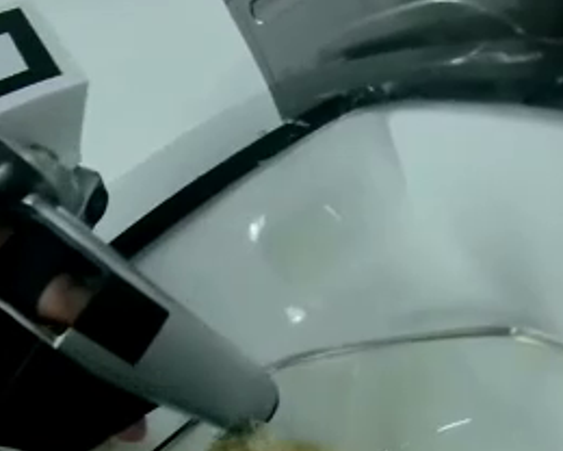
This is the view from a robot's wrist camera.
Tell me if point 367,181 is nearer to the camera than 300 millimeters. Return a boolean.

true

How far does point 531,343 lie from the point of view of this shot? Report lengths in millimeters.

169 millimeters

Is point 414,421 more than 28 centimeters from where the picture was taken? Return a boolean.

false

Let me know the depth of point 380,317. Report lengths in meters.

0.201 meters

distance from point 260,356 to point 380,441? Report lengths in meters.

0.085 meters

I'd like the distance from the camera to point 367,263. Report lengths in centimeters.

21.6 centimeters

